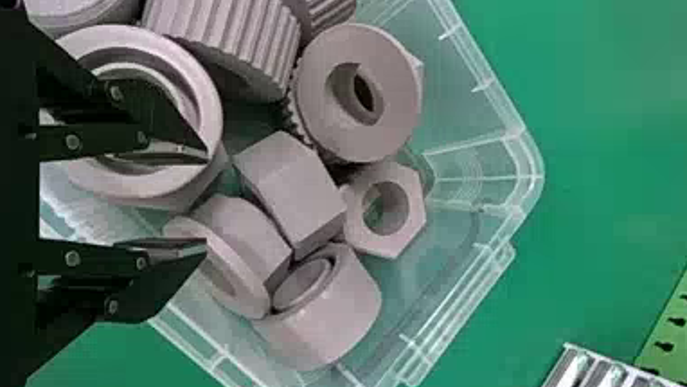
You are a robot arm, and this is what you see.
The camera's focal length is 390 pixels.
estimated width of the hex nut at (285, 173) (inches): 2.0
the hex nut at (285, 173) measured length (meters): 0.095
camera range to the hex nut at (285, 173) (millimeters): 277
